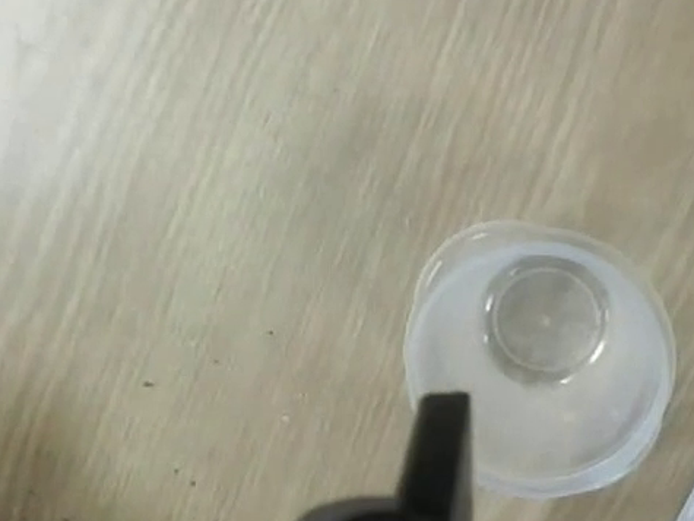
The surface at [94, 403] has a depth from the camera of 483 mm.
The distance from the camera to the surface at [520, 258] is 421 mm.
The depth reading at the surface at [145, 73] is 445 mm.
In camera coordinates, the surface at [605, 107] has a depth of 404 mm.
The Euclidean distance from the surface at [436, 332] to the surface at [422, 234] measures 53 mm.
